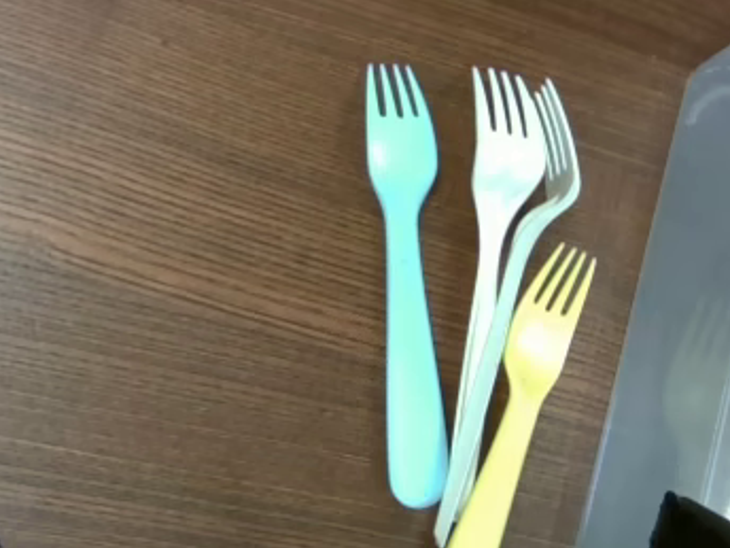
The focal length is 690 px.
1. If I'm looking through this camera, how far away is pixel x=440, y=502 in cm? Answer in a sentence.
Pixel x=440, y=502 is at a depth of 24.2 cm.
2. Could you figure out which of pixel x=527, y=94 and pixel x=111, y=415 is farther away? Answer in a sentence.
Out of pixel x=527, y=94 and pixel x=111, y=415, the one further from the camera is pixel x=527, y=94.
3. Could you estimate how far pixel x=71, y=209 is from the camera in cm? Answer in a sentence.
Pixel x=71, y=209 has a depth from the camera of 22.1 cm.
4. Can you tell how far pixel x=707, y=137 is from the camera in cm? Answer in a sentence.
The distance from the camera to pixel x=707, y=137 is 29.2 cm.
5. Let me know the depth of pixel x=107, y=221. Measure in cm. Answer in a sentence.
By my estimate, pixel x=107, y=221 is 22.4 cm from the camera.
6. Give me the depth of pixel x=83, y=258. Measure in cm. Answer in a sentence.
The distance between the lens and pixel x=83, y=258 is 22.1 cm.
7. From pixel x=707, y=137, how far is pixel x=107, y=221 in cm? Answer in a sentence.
distance from pixel x=707, y=137 to pixel x=107, y=221 is roughly 23.9 cm
